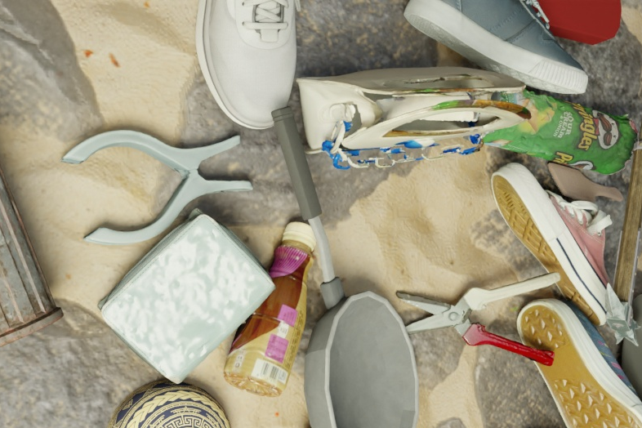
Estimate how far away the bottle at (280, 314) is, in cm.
70.4
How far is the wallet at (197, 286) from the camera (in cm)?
65.6
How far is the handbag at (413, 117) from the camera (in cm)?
69.7
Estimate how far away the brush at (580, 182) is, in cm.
92.7
